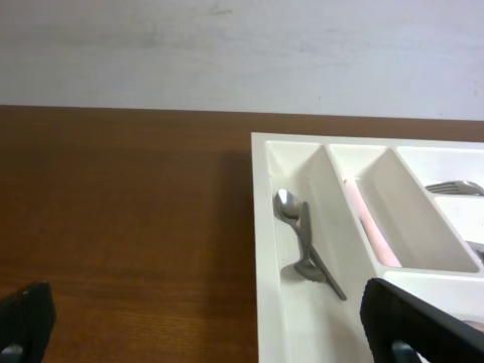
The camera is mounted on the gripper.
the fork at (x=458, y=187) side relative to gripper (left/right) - Right.
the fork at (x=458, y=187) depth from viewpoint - 40 cm.
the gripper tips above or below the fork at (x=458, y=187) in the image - Below.
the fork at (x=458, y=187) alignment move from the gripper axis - 31 cm to the right / 11 cm down.
